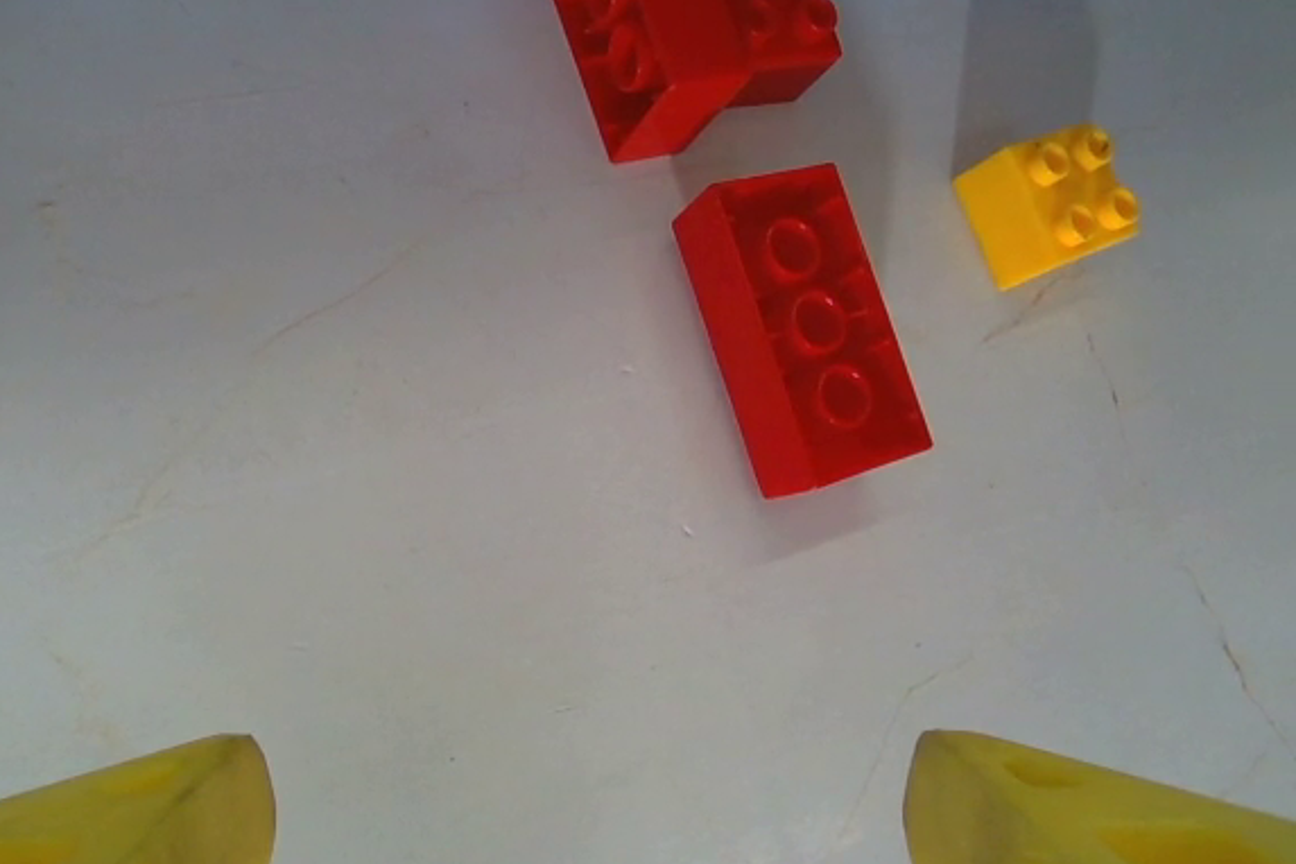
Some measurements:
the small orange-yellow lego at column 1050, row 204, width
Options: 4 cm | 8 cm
4 cm
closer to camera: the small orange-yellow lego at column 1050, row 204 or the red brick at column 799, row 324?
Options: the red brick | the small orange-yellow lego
the red brick
